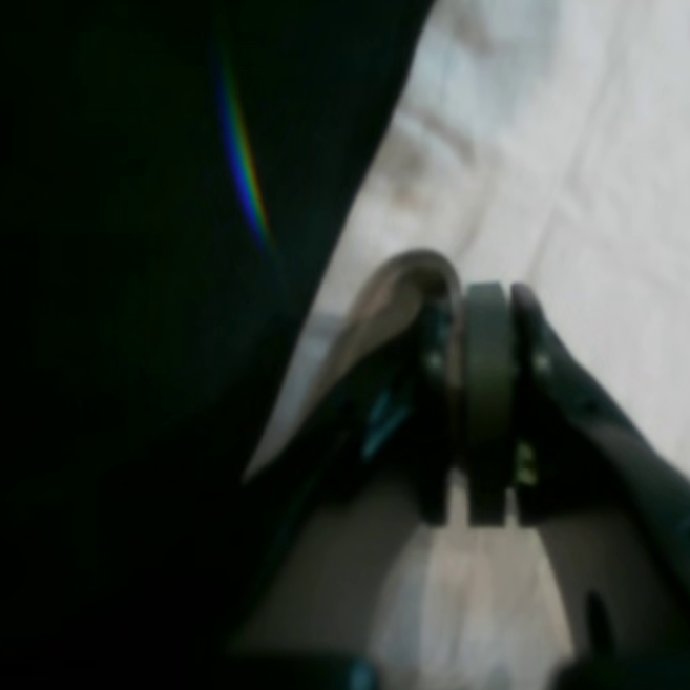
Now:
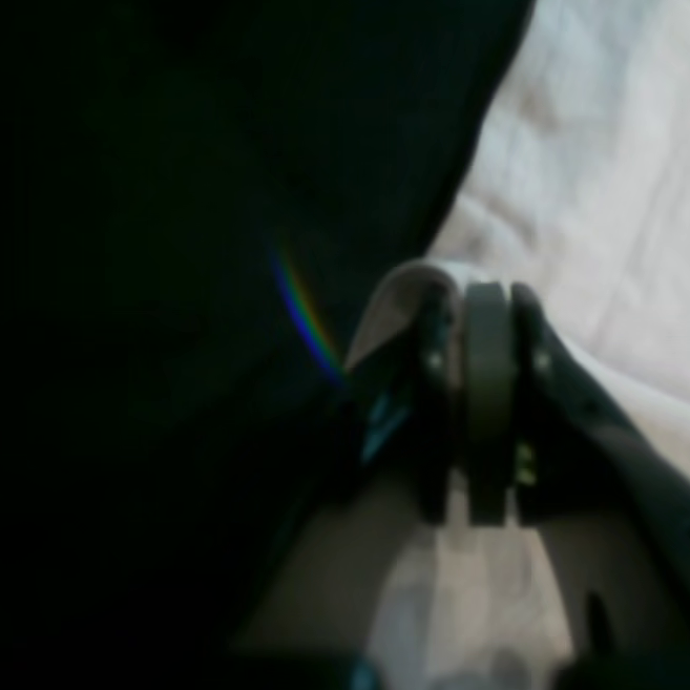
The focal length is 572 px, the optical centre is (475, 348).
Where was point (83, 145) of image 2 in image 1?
[15, 73]
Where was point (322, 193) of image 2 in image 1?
[257, 115]
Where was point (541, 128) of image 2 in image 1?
[475, 49]
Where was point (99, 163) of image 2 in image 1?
[32, 90]
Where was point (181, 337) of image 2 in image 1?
[124, 254]
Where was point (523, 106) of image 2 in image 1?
[456, 27]
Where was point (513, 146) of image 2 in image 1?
[447, 66]
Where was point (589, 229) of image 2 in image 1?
[527, 146]
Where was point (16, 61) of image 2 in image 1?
out of view
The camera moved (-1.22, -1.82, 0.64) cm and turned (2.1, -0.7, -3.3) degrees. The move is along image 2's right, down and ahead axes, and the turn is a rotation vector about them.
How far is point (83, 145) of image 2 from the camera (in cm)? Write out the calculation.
In image 1: (15, 73)
Lens distortion: too large to triangulate
Depth by eye ≈ 12.1 cm
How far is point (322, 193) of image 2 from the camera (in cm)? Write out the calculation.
In image 1: (257, 115)
Lens distortion: small
With the camera's turn undone = (257, 115) rotated by (-2.1, 0.7, 3.3) degrees = (281, 128)
Disparity in y = 128 - 193 = -65 px
Pixels from centre = 128 - 348 = -220 px
Depth = (focal length · move down - pixels from centre · move ahead) / disparity = (572 · (-1.82) - (-220) · 0.64) / (-65) = (-1041.04 - (-140.8)) / (-65) = -900.24 / (-65) = 13.8 cm
